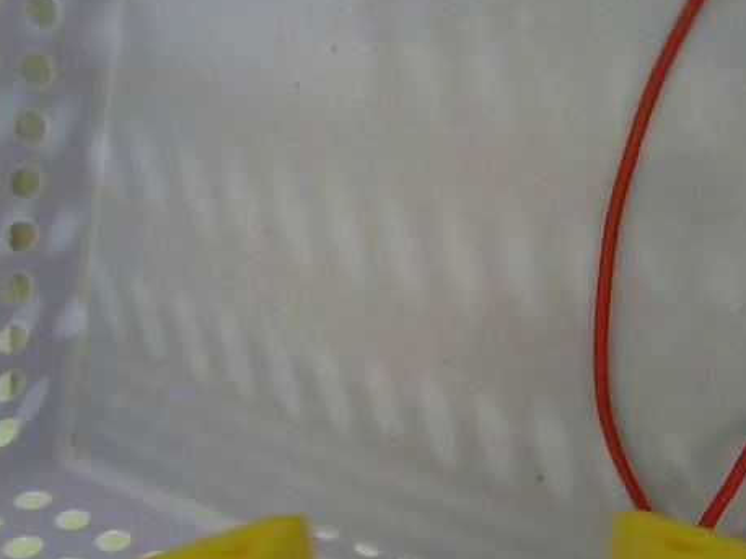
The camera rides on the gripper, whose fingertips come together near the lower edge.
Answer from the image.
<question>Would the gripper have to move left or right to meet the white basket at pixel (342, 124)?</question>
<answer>I'm going with left.</answer>
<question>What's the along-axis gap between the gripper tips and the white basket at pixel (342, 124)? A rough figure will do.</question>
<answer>That'd be 10 cm.</answer>
